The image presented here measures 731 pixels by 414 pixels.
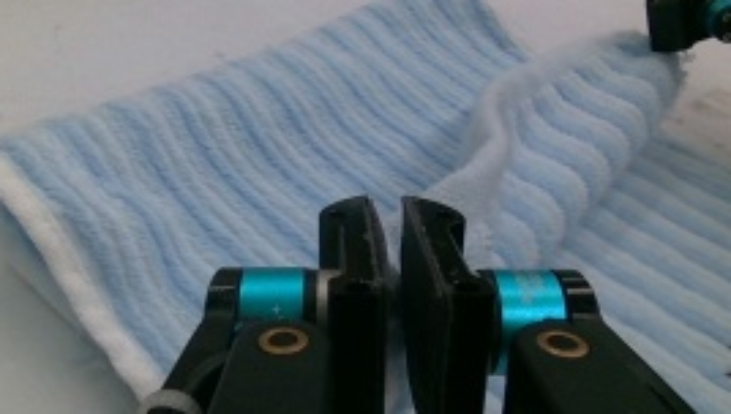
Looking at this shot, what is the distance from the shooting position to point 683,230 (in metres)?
0.26

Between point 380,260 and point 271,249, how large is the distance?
90mm

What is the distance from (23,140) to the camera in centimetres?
15.5

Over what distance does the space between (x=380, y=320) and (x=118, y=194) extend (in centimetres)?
11.3

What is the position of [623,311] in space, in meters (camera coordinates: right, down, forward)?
(0.088, 0.036, 0.208)

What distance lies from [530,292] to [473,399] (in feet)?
0.06

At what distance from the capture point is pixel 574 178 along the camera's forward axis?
22.2cm

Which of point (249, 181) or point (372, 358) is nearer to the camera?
point (372, 358)

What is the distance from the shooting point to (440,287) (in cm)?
8.0

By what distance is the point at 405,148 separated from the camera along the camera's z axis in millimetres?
229

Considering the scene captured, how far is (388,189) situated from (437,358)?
134mm

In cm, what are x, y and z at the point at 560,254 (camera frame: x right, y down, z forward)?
(7.1, 1.7, 22.0)

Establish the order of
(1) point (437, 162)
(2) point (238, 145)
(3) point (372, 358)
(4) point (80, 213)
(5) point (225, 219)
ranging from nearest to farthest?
1. (3) point (372, 358)
2. (4) point (80, 213)
3. (5) point (225, 219)
4. (2) point (238, 145)
5. (1) point (437, 162)

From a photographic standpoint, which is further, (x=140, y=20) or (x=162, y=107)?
(x=140, y=20)

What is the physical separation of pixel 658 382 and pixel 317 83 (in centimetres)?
18.4

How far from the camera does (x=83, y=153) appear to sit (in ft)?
0.54

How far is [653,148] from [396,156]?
0.492ft

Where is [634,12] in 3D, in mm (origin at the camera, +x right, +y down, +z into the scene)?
(192, -140, 439)

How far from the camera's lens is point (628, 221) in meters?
0.25

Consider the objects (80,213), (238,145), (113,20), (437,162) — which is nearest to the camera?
(80,213)

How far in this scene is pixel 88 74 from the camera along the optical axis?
222mm

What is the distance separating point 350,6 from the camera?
0.32m

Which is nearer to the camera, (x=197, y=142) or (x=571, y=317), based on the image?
(x=571, y=317)
